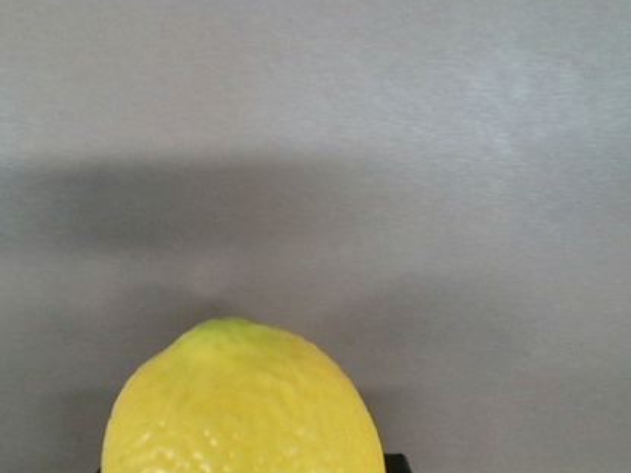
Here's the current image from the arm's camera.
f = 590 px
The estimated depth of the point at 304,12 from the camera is 17.6 centimetres.
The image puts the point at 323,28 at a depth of 17.7 centimetres.
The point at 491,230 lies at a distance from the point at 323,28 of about 8.1 centimetres.
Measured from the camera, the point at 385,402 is 19.8 centimetres away.
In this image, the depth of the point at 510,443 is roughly 19.9 centimetres.
